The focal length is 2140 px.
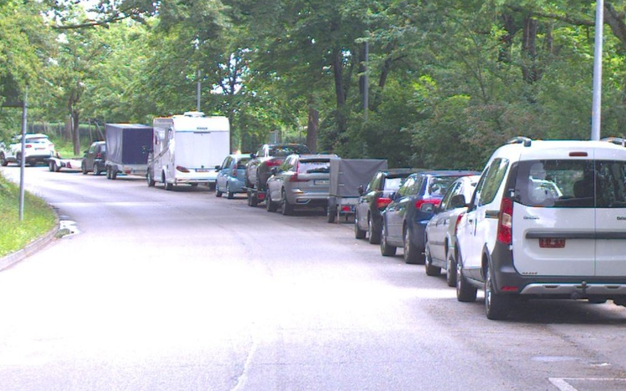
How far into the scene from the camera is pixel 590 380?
1553cm

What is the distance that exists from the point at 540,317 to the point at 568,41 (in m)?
23.9

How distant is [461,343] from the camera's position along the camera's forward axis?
1867 centimetres

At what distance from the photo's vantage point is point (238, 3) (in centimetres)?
5780

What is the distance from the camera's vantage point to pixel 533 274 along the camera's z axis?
2088 centimetres

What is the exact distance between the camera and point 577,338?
1952 cm

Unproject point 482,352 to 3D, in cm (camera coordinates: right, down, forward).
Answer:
(141, 130, 1778)

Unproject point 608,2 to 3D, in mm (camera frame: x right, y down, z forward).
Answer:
(4639, -3020, 33628)

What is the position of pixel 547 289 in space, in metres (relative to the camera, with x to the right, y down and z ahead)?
(2.27, 0.91, 20.81)

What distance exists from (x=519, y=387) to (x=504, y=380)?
469mm

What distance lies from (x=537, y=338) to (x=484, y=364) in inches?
109

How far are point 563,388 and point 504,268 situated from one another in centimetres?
683

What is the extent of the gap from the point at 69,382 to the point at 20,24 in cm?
2521

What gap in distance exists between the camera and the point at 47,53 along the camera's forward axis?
40.0m

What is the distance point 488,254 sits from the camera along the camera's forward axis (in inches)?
901

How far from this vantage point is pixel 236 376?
1560cm

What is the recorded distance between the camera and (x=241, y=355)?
1735 centimetres
